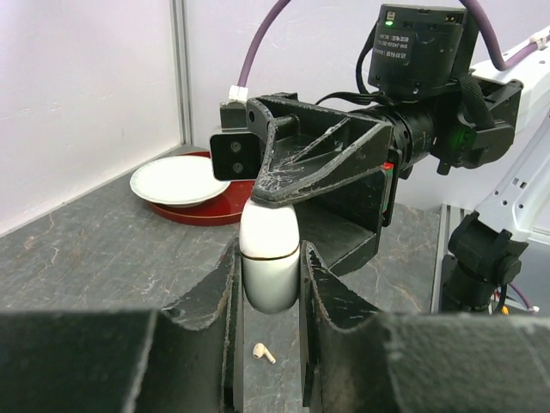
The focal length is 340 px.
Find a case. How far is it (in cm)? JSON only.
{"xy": [269, 249], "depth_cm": 11.8}
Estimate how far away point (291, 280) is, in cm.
12.1
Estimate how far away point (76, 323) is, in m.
0.033
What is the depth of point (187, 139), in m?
1.010
